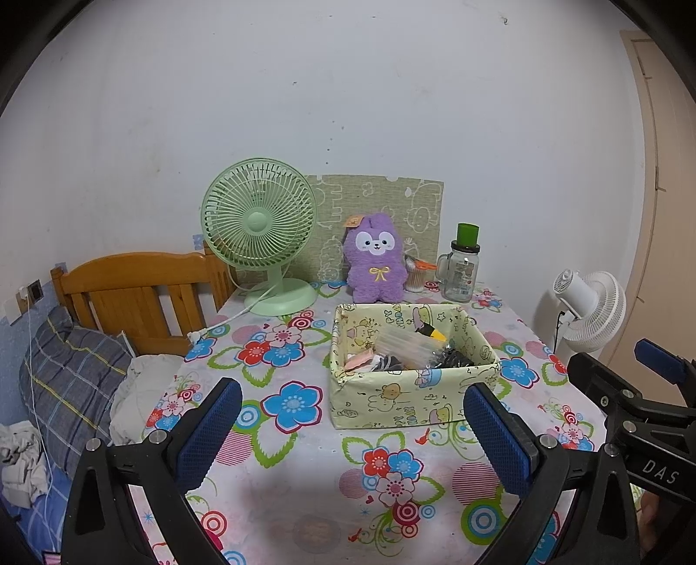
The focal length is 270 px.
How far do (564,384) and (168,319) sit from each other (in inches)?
42.18

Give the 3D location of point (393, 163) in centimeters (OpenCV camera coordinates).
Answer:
(10.5, -35.4, 60.1)

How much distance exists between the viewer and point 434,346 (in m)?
0.313

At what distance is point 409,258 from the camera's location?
67.7 cm

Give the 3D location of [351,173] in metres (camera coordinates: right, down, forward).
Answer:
(0.000, -0.325, 0.611)

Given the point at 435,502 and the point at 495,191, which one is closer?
the point at 435,502

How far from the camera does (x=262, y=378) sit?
15.34 inches

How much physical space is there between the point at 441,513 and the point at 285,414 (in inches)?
9.12

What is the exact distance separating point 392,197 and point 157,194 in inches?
26.45

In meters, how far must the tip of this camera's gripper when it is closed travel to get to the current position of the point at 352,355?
0.298

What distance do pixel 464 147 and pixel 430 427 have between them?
66.8 centimetres

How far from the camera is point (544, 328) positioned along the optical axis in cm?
85.6

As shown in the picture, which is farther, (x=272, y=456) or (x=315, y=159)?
(x=315, y=159)

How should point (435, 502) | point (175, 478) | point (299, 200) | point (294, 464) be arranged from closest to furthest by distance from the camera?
point (175, 478)
point (435, 502)
point (294, 464)
point (299, 200)

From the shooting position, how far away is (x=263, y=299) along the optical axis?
1.914 ft

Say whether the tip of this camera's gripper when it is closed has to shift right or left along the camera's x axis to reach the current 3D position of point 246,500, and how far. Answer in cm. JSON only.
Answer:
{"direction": "left", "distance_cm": 11.1}

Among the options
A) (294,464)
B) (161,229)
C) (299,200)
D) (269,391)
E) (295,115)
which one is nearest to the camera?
(294,464)

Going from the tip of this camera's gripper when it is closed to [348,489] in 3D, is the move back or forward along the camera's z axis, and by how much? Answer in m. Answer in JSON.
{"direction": "forward", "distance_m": 0.105}

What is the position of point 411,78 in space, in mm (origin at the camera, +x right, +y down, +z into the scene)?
(155, -578, 489)

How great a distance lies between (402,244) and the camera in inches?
27.51

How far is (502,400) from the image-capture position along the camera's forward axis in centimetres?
33.6

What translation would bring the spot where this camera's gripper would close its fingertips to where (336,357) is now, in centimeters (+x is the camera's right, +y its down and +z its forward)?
(-1.6, 2.4, 15.8)

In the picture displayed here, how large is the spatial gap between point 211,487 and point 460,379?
305 millimetres

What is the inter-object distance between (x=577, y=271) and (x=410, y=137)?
2.577 ft

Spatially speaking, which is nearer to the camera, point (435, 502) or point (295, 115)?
point (435, 502)

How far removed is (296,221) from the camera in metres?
0.458

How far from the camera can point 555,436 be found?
0.258 m
